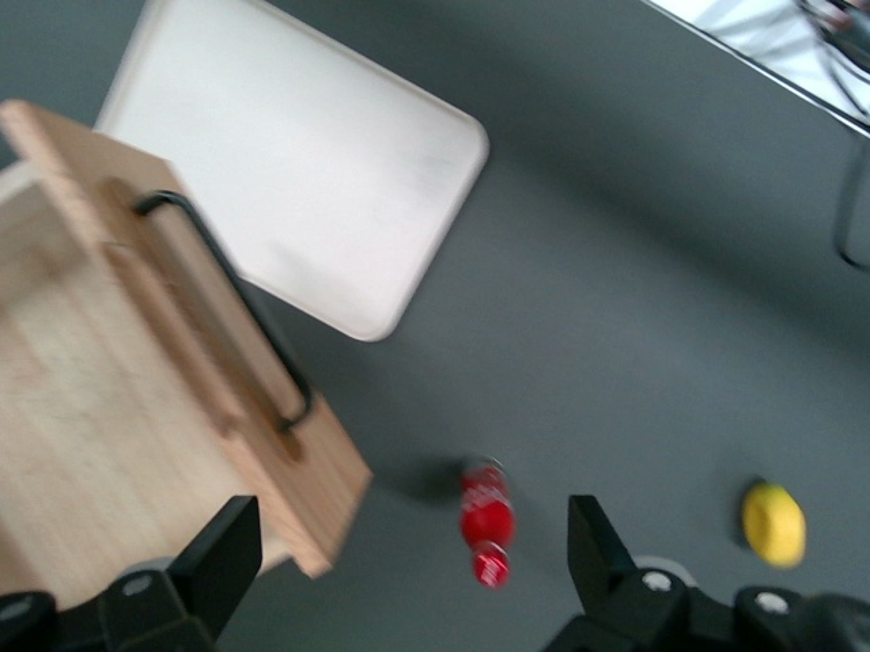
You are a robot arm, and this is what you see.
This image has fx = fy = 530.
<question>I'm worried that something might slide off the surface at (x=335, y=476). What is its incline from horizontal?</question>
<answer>88 deg</answer>
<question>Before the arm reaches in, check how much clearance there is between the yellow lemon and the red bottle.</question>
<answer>280 mm</answer>
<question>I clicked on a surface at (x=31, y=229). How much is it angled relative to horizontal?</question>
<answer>76 deg</answer>
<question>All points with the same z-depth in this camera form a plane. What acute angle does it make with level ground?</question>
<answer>8 deg</answer>
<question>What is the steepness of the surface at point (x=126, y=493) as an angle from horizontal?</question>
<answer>3 deg</answer>
